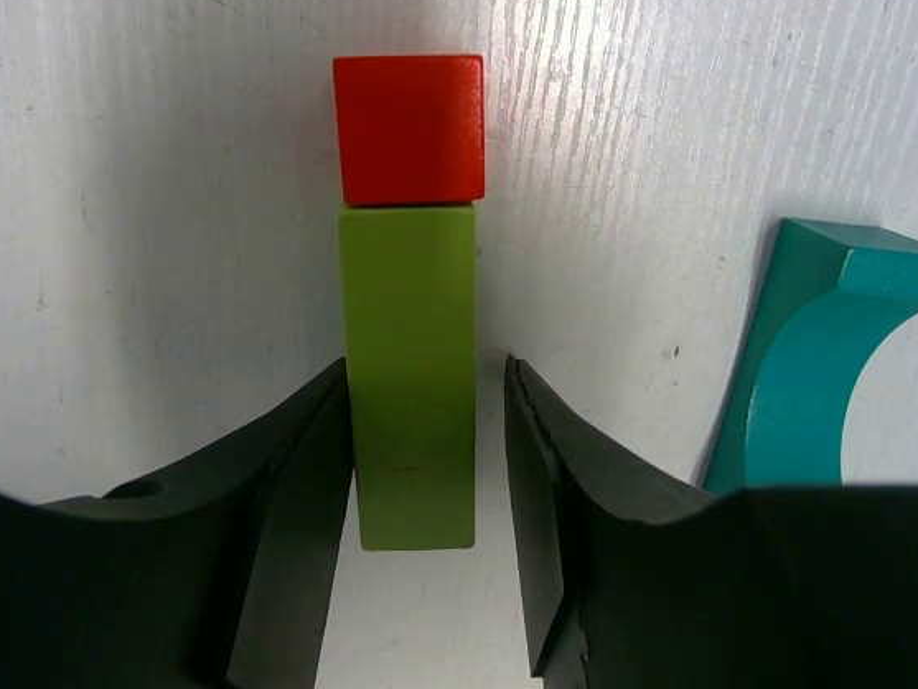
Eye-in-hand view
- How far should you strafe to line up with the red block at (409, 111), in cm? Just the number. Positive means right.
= -0.2
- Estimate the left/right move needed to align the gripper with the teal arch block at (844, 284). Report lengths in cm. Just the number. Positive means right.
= 8.0
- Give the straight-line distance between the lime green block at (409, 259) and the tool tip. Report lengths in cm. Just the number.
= 4.2
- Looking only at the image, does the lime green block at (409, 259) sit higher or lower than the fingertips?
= higher
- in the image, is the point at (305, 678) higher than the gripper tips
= no
